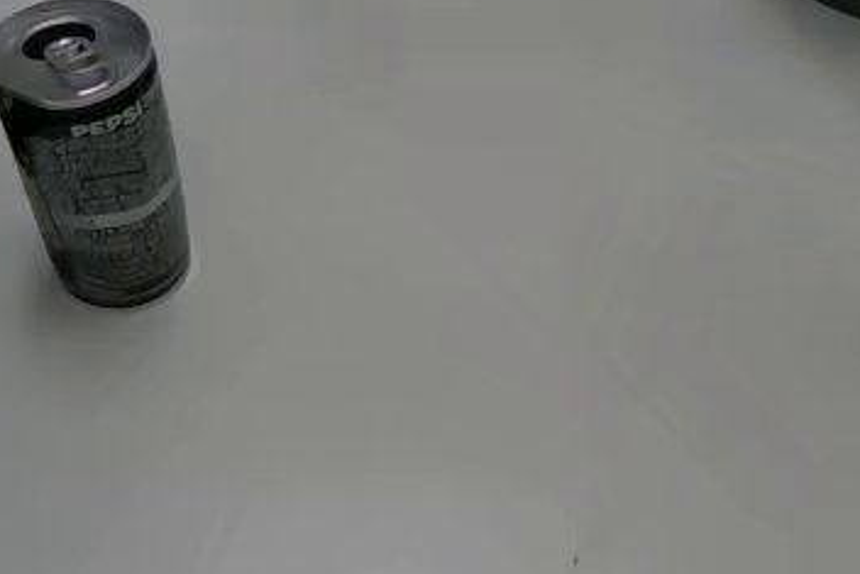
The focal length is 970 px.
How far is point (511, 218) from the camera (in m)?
0.391
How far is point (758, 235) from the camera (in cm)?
39.3
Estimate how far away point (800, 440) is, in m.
0.337
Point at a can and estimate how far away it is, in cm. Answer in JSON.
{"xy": [84, 116], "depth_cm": 28.2}
